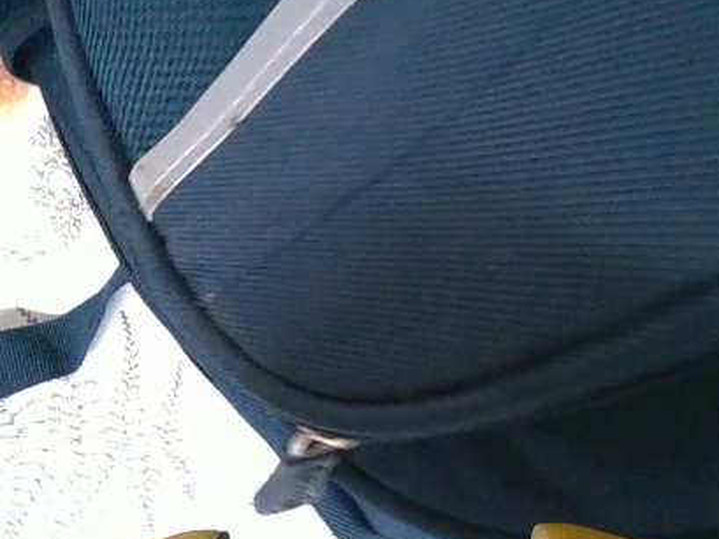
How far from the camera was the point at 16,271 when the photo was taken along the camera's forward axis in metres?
0.253

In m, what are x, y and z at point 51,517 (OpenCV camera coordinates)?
(-0.110, 0.089, 0.243)

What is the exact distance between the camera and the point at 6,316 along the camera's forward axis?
253 millimetres

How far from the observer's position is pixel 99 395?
0.794ft

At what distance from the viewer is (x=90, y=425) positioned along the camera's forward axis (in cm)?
24.2

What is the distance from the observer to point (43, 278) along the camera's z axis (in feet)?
0.821

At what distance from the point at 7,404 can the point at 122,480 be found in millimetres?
53

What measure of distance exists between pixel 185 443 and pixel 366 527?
0.116 meters

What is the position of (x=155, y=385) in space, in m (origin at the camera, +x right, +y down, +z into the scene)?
(-0.071, 0.040, 0.237)

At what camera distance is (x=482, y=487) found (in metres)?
0.115

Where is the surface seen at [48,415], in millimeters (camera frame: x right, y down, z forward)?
(-112, 53, 246)

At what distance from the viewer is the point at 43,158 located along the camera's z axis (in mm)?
254

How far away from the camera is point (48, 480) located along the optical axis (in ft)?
0.802

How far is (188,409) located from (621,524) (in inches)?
6.31

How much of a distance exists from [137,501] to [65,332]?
65mm

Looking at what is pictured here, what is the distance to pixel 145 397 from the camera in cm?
23.8
